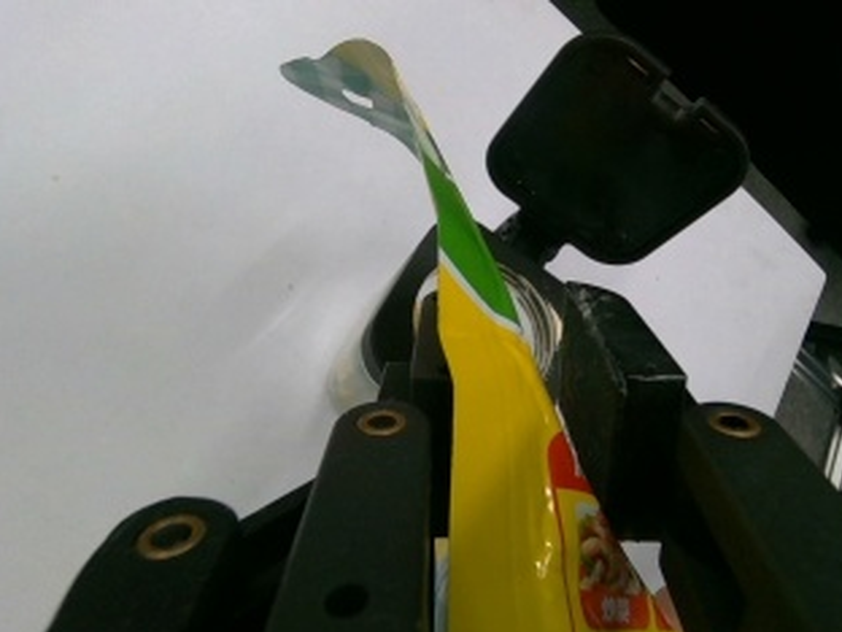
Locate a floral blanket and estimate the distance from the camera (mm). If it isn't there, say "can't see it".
can't see it
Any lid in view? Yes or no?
Yes
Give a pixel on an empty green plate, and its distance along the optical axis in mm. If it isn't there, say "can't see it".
can't see it
